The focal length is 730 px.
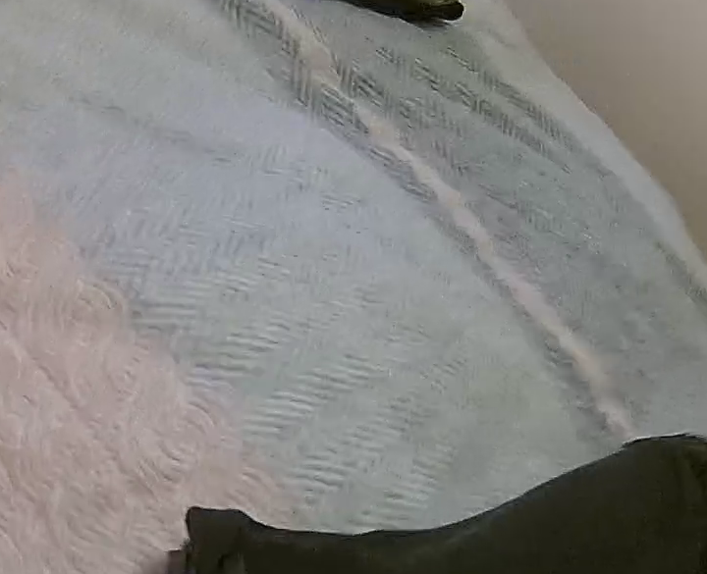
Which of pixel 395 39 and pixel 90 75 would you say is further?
pixel 395 39

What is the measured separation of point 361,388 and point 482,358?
0.084m

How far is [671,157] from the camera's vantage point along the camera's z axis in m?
1.369

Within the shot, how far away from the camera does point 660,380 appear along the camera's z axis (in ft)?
1.497

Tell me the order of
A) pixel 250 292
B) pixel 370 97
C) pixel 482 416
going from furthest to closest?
pixel 370 97
pixel 482 416
pixel 250 292

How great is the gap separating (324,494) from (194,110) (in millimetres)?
188

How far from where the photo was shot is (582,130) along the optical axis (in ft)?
2.228

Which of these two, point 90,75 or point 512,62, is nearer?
point 90,75

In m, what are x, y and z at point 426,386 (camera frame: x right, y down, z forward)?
(0.029, 0.038, 0.295)

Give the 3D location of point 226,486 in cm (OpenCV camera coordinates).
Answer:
(-3.7, 5.8, 21.1)

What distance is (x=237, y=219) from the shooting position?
0.963 ft

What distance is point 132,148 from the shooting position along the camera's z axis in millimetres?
286

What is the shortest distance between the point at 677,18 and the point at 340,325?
1.339 m

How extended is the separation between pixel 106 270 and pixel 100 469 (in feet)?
0.242

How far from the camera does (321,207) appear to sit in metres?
0.334

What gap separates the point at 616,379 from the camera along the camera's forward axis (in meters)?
0.416

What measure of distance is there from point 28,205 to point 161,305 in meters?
0.058

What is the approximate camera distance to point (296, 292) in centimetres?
28.3

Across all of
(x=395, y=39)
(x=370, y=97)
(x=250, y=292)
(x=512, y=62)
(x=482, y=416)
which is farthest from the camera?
(x=512, y=62)

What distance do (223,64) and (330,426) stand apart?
21.6 cm

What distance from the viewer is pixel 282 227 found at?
12.08 inches

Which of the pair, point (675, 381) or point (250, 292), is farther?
point (675, 381)

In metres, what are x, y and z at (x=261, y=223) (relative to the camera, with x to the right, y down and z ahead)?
(-0.036, -0.026, 0.301)
